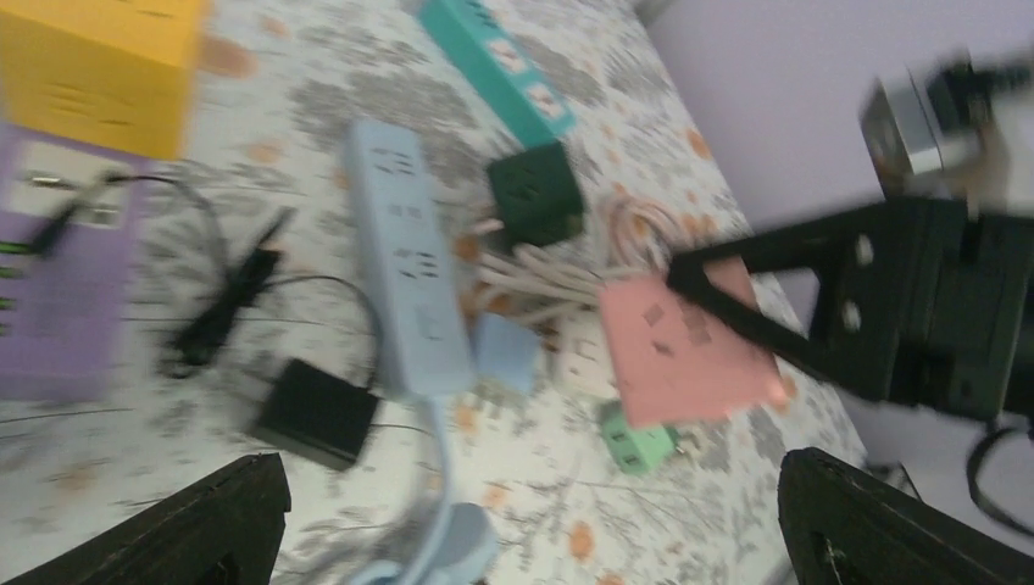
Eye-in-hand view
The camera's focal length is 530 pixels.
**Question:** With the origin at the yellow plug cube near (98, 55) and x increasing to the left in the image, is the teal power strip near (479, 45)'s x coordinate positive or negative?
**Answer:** negative

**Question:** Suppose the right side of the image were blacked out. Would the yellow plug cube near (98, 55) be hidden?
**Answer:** no

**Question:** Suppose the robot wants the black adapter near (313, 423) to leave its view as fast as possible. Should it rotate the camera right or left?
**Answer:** right

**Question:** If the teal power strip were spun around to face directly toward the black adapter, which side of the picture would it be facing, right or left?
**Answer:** left

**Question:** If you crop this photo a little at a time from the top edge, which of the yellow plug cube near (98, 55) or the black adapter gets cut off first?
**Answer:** the yellow plug cube

